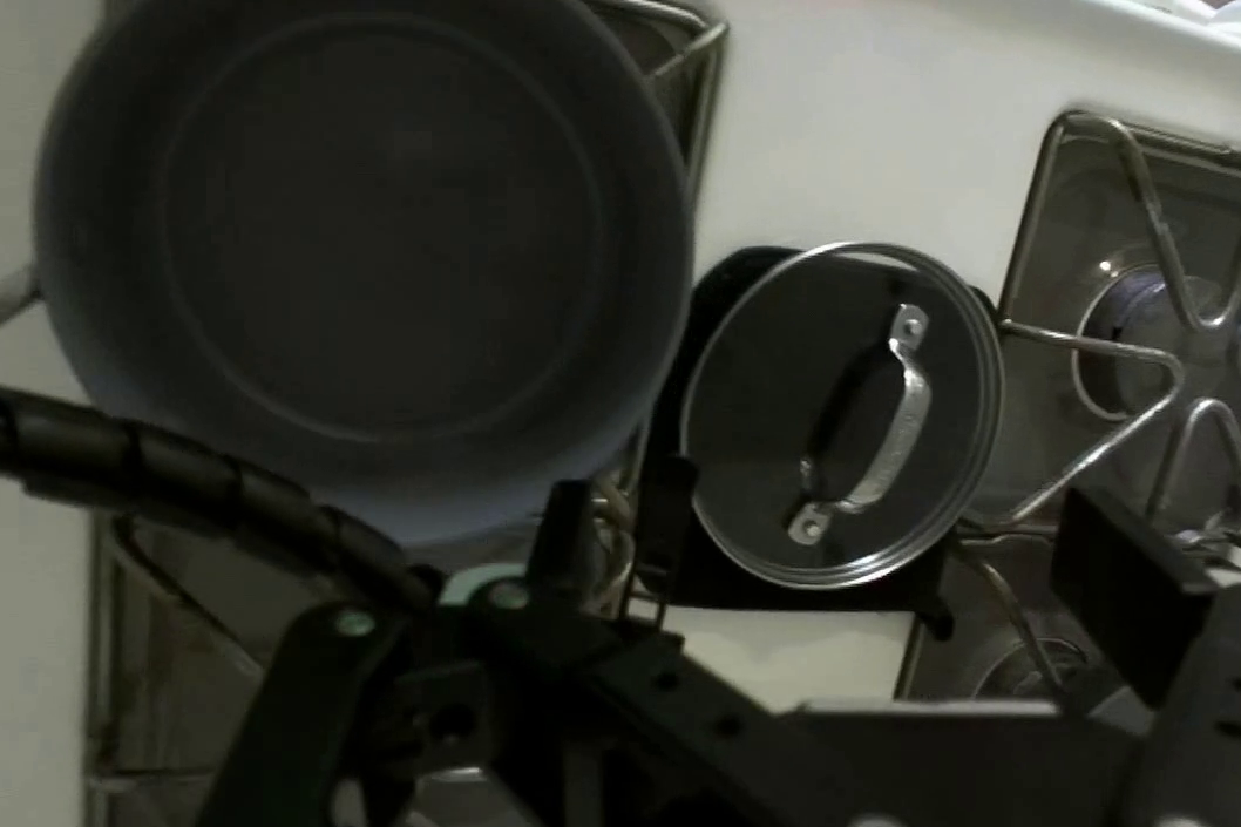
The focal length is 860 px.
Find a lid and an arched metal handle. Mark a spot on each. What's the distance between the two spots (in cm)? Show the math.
Lid: at (841, 402), depth ≈ 41.0 cm
Arched metal handle: at (811, 523), depth ≈ 40.6 cm
Gap in the image plane ≈ 5.9 cm
Depth gap = 41.0 - 40.6 = 0.4 cm
Straight-line distance = √(gap in the image plane² + depth gap²) = √(5.9² + 0.4²) = 5.9 cm
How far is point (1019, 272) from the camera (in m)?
0.428
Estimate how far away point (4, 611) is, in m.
0.329
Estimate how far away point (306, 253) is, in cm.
30.1
